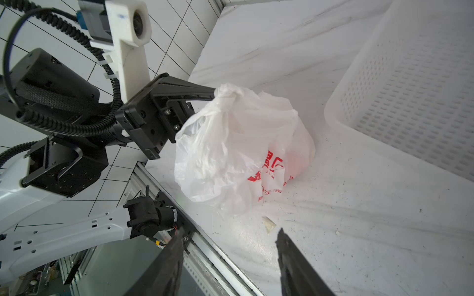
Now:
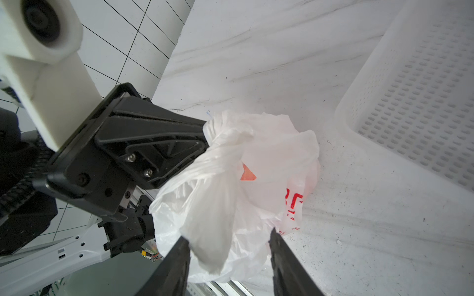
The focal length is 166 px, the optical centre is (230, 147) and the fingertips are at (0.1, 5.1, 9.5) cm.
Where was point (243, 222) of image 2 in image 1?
[231, 161]
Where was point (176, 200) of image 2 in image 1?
[192, 135]
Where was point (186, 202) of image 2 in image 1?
[197, 133]
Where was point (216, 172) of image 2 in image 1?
[217, 111]
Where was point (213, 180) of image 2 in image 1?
[215, 116]
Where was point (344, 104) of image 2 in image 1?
[332, 101]
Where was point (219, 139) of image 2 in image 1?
[220, 94]
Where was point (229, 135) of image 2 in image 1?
[225, 92]
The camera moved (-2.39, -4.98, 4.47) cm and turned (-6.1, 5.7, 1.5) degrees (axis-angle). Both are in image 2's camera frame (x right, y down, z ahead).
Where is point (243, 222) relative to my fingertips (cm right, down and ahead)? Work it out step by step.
Same point in image 1: (231, 161)
Lens distortion: small
Corrected for the turn = (231, 161) rotated by (6.1, -5.7, -1.5) degrees = (215, 143)
Shift in y = 143 - 222 = -79 px
Pixels from centre = 143 - 147 = -4 px
Depth = (focal length · move down - pixels from centre · move ahead) / shift = (166 · (-4.98) - (-4) · 4.47) / (-79) = (-826.68 - (-17.88)) / (-79) = -808.8 / (-79) = 10.2 cm
Right of the camera ≈ 0.8 cm
Down from the camera ≈ 4.3 cm
Offset = (right, down, depth) - fingertips = (0.8, 4.3, 10.2) - (0.1, 5.1, 9.5) = (0.7, -0.8, 0.7) cm
Between the fingers? maybe
